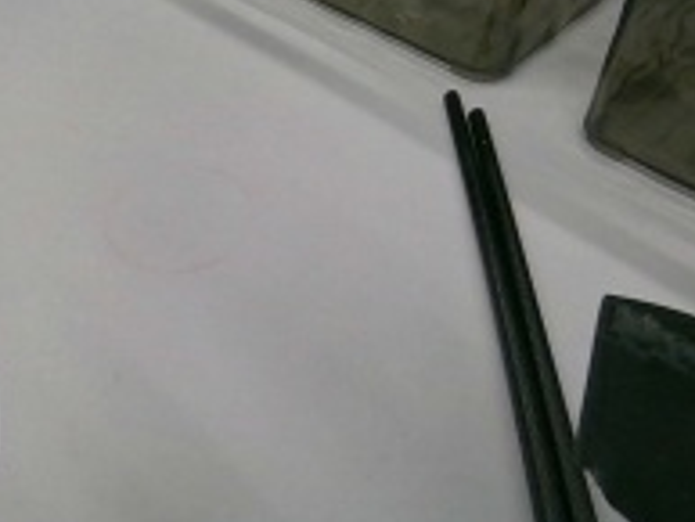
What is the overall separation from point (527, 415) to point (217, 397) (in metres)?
0.065

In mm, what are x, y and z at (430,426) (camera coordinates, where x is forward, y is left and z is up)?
(168, -16, -35)

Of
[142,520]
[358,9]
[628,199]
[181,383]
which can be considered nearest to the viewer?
[142,520]

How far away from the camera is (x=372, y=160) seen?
8.71 inches

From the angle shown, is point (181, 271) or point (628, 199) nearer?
point (181, 271)

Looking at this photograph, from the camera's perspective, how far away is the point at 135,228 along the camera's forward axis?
20.1 centimetres

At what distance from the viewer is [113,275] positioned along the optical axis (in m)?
0.191

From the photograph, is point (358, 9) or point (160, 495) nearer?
point (160, 495)

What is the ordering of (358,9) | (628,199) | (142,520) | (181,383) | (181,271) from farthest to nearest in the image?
(358,9)
(628,199)
(181,271)
(181,383)
(142,520)

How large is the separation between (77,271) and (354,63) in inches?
4.40

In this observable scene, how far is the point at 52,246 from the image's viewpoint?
0.642ft

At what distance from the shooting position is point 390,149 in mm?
224

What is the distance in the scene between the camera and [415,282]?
193 mm

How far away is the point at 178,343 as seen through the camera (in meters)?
0.178

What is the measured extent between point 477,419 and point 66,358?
9.2 cm

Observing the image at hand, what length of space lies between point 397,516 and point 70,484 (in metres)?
0.066

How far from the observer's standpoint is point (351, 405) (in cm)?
17.0

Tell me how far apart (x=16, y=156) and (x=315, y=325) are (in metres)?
0.106

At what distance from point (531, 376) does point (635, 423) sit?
3.26 inches

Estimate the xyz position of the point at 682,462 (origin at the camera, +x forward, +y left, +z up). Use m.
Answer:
(0.086, -0.033, -0.021)

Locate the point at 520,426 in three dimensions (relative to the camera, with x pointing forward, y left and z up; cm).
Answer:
(16.9, -3.4, -3.4)

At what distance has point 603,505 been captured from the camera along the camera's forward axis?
159 millimetres

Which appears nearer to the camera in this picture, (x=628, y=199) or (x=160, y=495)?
(x=160, y=495)
